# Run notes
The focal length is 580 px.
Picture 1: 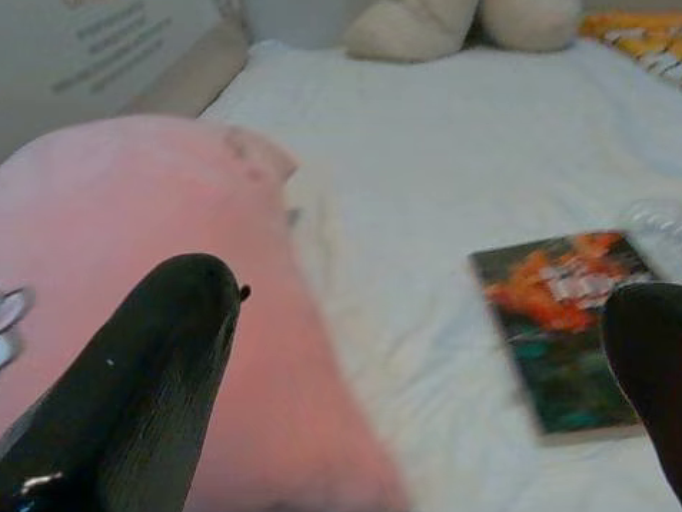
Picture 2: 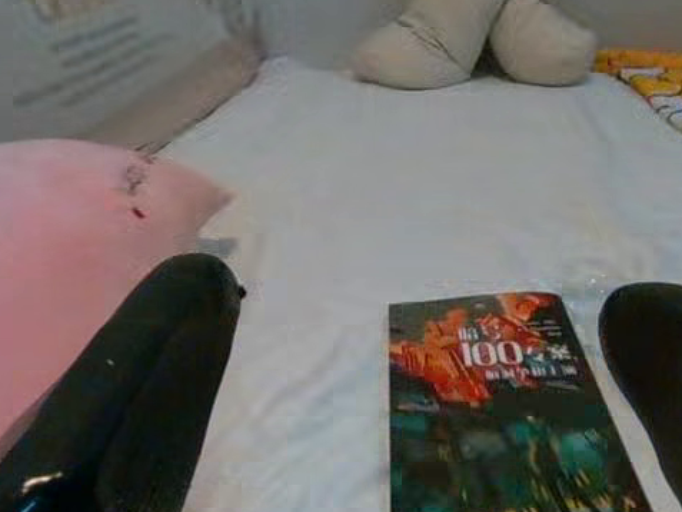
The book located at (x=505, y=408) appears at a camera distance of thirty-nine centimetres.
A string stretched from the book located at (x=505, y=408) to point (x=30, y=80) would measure sixty-five centimetres.
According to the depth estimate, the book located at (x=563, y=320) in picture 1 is forty-four centimetres from the camera.
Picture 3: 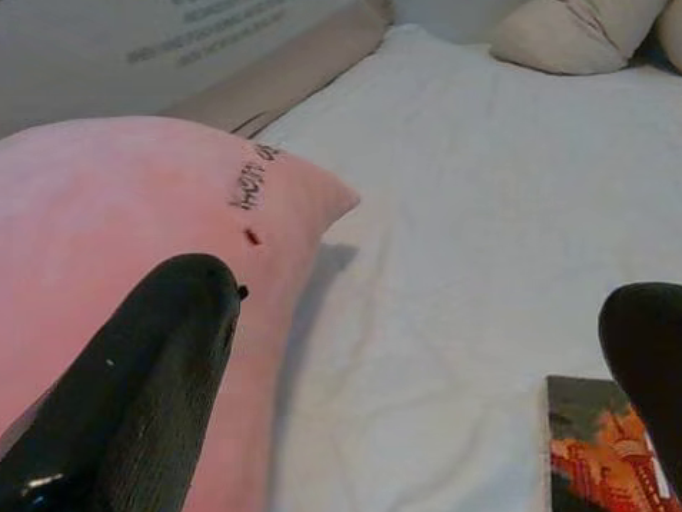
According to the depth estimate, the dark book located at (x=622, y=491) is thirty-one centimetres from the camera.
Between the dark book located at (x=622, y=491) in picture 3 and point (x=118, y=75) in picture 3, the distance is fifty-six centimetres.
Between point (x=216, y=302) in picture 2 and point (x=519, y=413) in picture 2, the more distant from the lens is point (x=519, y=413) in picture 2.
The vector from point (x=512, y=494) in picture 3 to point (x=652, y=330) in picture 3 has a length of twenty-seven centimetres.
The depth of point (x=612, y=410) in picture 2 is thirty-eight centimetres.
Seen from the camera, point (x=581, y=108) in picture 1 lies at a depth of eighty-seven centimetres.
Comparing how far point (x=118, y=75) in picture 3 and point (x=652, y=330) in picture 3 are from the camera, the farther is point (x=118, y=75) in picture 3.
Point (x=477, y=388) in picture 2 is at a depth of forty-one centimetres.
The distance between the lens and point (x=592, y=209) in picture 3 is sixty centimetres.
